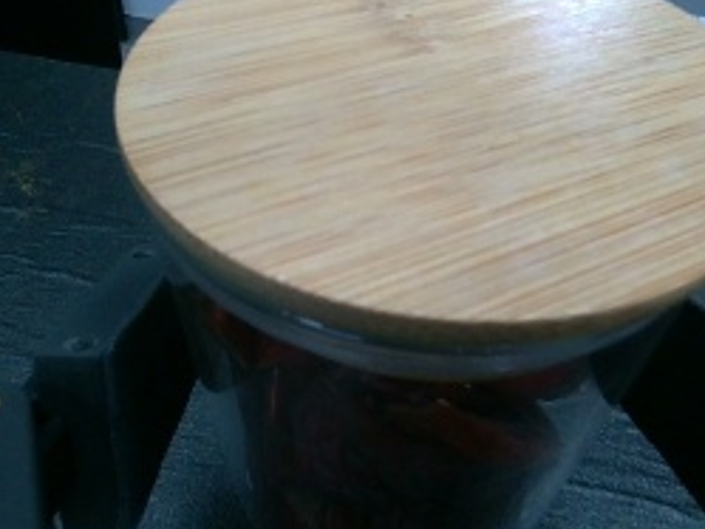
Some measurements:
Which is the closer of the two, the bamboo-lid jar located at column 428, row 326 or the spot at column 29, row 326?
Answer:
The bamboo-lid jar located at column 428, row 326
Of the two, the spot at column 69, row 114 and the spot at column 344, row 46, which is closest to the camera?
Answer:
The spot at column 344, row 46
For the spot at column 109, row 256 and the spot at column 445, row 173, whose distance to the camera is larger?
Answer:
The spot at column 109, row 256
What's the camera's distance to the spot at column 479, row 26?
Answer:
About 7.7 cm
What's the depth of the spot at column 346, row 83 in this frame?
Answer:
About 6.9 cm
Give an estimate of the distance between the bamboo-lid jar located at column 428, row 326 and the spot at column 445, row 173.
Answer:
About 1.7 cm
